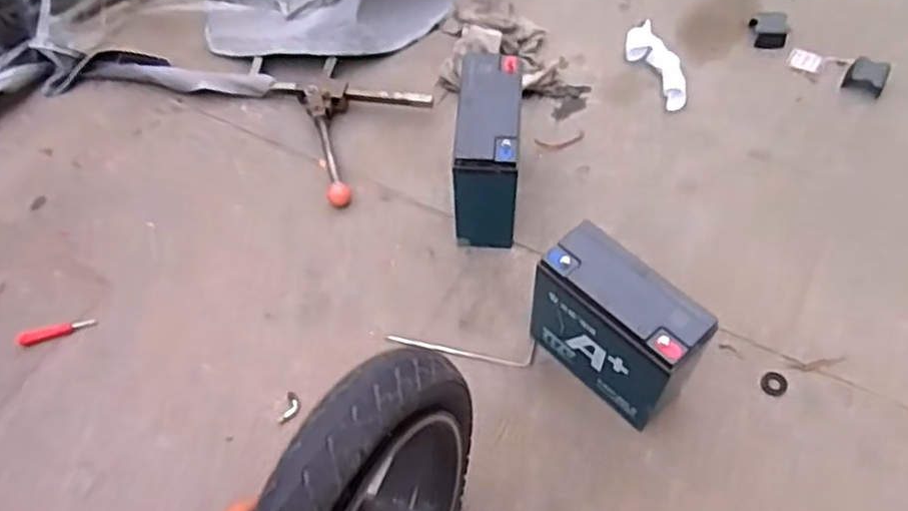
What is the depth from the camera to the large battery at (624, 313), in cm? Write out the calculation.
Opposite edges: (538, 263), (685, 380)
Physical size parallel to the image plane ≈ 20.7 cm
Size in pixels = √((685 - 538)² + (380 - 263)²) = 188 px
Focal length ≈ 720 px
Depth = focal length · physical size / size in pixels = 720 · 20.7 / 188 = 79.3 cm
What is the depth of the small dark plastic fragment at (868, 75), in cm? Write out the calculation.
Opposite edges: (845, 70), (887, 83)
Physical size parallel to the image plane ≈ 6.6 cm
Size in pixels = √((887 - 845)² + (83 - 70)²) = 44 px
Depth = focal length · physical size / size in pixels = 720 · 6.6 / 44 = 108.0 cm
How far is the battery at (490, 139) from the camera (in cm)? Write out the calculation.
Opposite edges: (490, 54), (481, 247)
Physical size parallel to the image plane ≈ 24.7 cm
Size in pixels = √((490 - 481)² + (247 - 54)²) = 193 px
Depth = focal length · physical size / size in pixels = 720 · 24.7 / 193 = 92.1 cm
